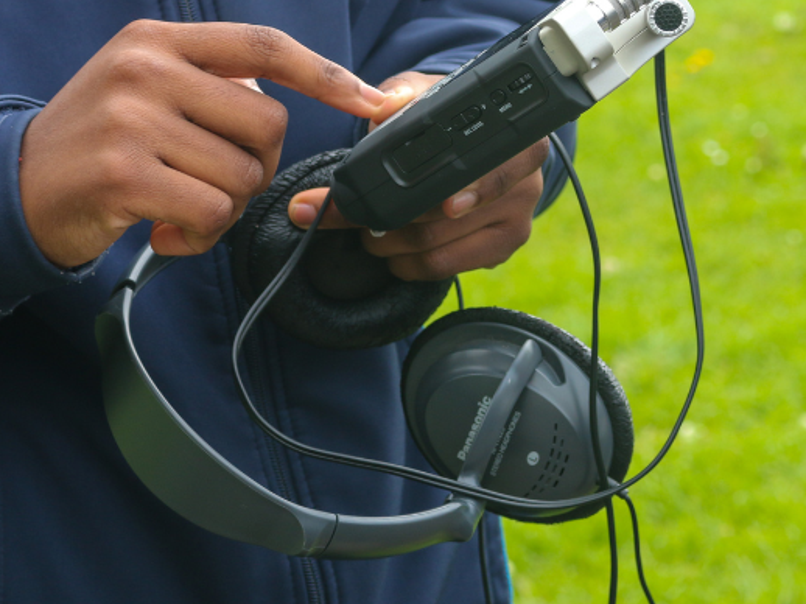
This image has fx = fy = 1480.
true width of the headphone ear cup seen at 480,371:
96 mm.
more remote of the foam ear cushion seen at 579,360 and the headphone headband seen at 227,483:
The foam ear cushion.
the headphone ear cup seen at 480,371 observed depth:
568 mm.
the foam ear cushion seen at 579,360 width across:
93 mm.
